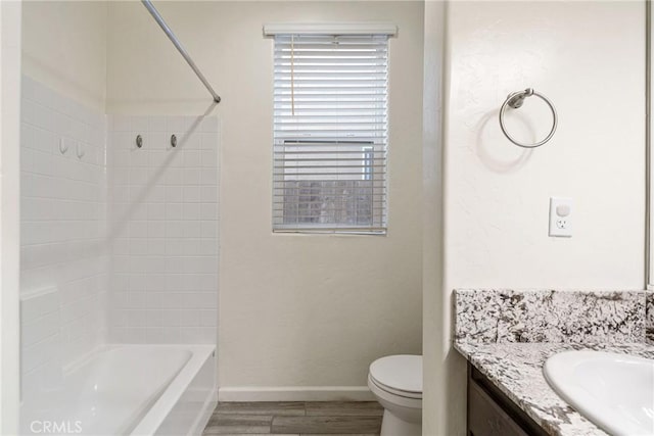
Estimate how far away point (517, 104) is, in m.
0.91
